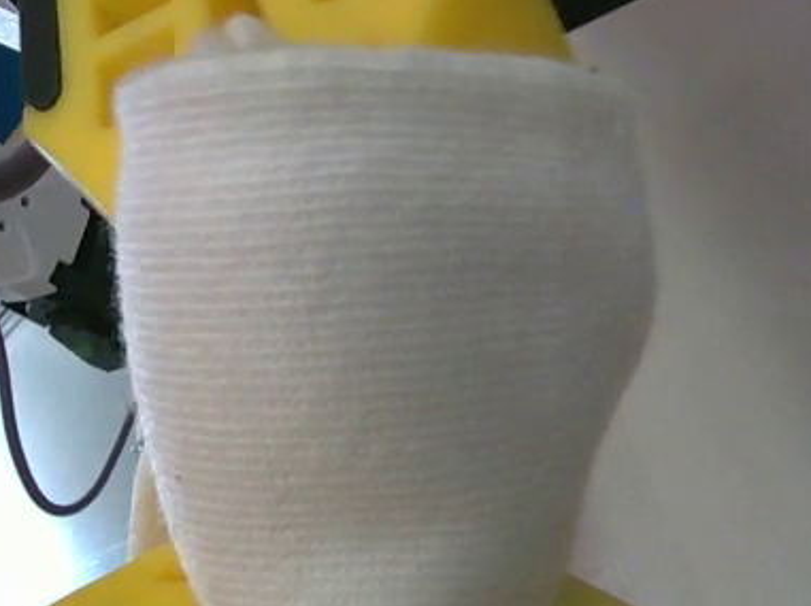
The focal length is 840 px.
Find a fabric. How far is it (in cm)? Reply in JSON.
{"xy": [384, 249], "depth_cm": 5.4}
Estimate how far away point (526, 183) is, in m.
0.057
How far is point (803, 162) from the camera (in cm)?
30.7
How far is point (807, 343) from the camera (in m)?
0.277
